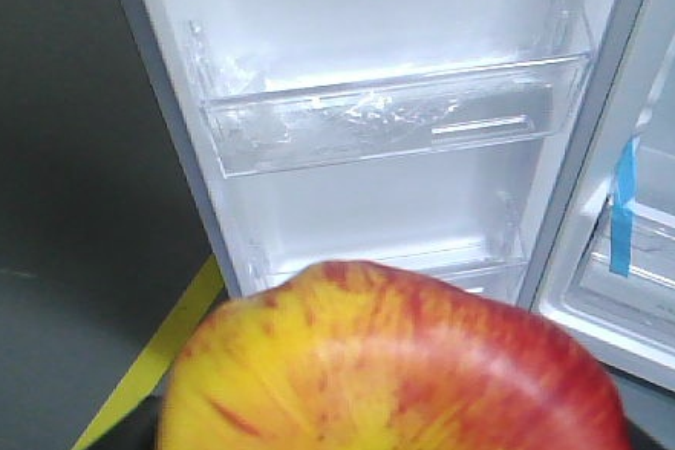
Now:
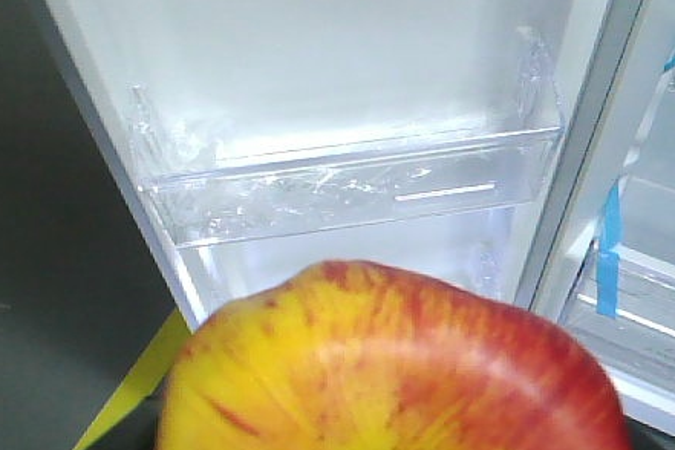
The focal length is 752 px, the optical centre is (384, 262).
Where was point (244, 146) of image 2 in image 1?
[286, 83]
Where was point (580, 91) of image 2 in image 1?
[606, 27]
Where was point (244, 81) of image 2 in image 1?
[290, 16]
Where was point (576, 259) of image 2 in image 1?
[590, 217]
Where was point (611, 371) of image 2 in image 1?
[622, 331]
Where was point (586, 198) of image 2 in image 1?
[602, 155]
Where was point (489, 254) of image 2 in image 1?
[511, 201]
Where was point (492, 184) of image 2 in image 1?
[522, 118]
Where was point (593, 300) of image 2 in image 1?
[606, 258]
